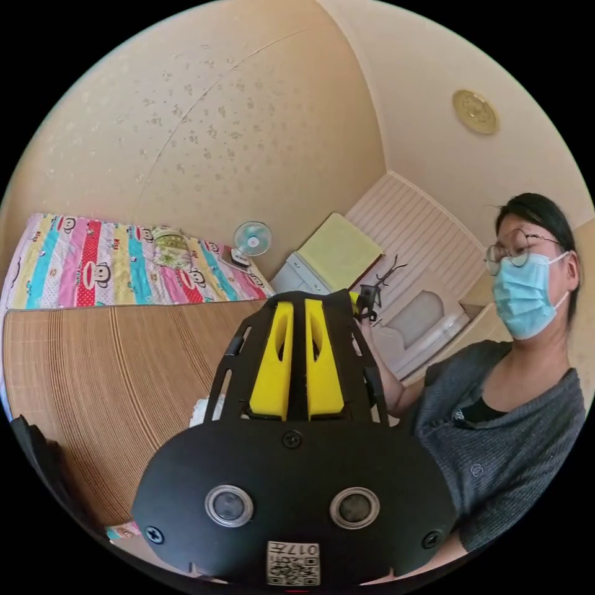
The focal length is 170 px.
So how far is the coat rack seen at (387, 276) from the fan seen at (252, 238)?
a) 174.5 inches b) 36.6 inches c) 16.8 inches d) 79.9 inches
d
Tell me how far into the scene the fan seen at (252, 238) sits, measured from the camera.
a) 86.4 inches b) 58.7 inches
b
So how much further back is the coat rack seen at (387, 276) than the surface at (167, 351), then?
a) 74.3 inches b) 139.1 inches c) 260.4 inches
a
